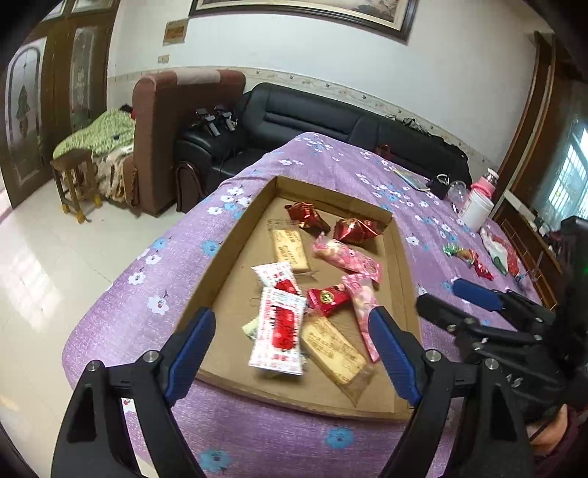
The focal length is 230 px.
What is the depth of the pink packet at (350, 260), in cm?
29.2
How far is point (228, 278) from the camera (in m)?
0.23
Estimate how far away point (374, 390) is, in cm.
16.9
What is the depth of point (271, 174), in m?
0.41
